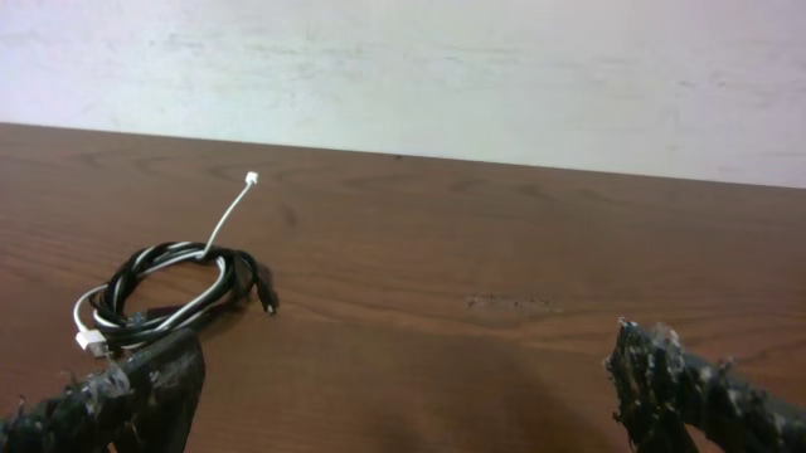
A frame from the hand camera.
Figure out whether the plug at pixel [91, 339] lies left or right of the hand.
left
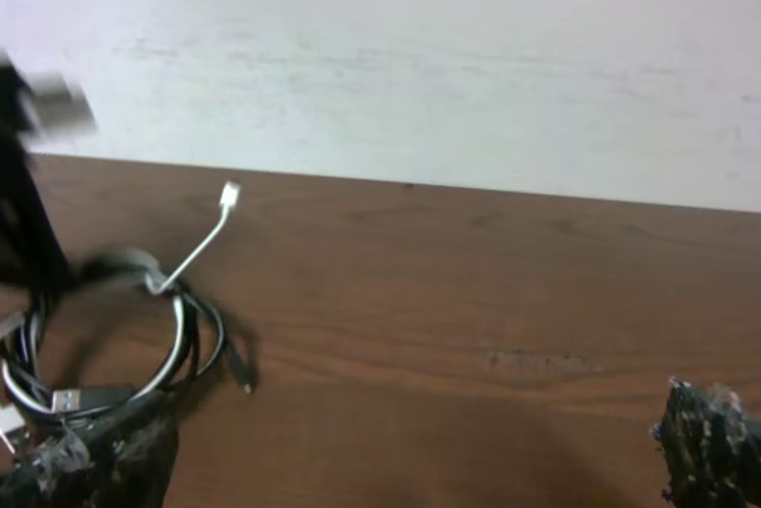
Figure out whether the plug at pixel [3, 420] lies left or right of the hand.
left
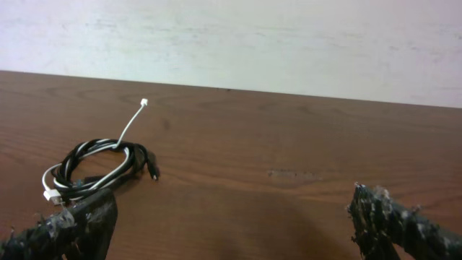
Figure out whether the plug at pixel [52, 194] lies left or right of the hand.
left
